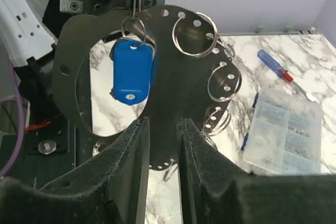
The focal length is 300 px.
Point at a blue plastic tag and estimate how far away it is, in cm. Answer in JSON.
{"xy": [133, 71], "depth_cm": 15.8}
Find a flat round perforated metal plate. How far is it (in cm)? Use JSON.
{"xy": [183, 93], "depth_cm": 16.2}
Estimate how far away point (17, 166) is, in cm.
49.7
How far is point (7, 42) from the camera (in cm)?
45.2
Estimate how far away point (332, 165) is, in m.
0.585
